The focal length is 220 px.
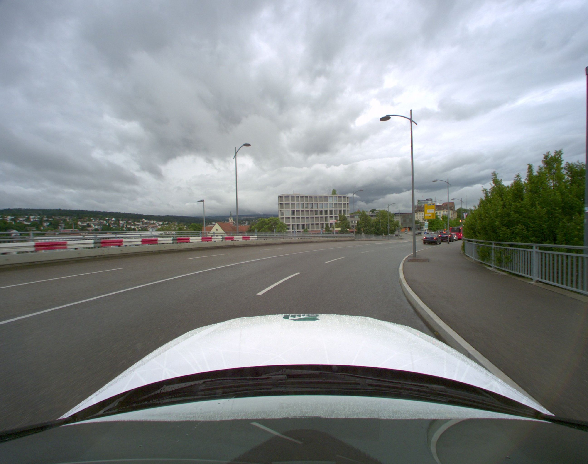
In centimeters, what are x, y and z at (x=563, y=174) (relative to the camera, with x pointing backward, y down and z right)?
(-683, -172, 825)

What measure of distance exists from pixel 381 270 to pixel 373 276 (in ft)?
5.49

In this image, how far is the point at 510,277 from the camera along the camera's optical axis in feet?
20.2

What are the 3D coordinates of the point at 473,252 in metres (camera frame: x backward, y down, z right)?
(-10.31, 1.01, 8.23)

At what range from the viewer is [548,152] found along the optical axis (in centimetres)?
752

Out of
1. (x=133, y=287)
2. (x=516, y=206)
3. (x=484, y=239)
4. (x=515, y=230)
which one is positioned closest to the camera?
(x=133, y=287)

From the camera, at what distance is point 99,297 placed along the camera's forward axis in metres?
4.82

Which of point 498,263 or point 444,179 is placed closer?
point 498,263

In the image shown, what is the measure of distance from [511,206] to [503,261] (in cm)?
177

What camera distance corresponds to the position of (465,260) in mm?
10261

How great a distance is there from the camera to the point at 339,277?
24.4 ft

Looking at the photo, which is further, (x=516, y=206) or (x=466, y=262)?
(x=466, y=262)

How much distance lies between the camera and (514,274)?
21.6 feet

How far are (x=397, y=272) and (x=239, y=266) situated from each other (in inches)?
246

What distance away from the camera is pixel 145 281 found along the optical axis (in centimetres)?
636

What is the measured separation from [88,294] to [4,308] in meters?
1.15

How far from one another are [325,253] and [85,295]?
1213cm

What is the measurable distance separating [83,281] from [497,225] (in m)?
12.7

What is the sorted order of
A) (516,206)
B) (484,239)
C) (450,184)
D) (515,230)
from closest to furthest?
(515,230) → (516,206) → (484,239) → (450,184)

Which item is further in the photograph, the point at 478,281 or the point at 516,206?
the point at 516,206

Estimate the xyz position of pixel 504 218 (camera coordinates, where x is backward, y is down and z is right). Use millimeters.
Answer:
(-7003, -394, 6581)

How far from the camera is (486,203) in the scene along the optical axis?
821 centimetres

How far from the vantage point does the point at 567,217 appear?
6.13m
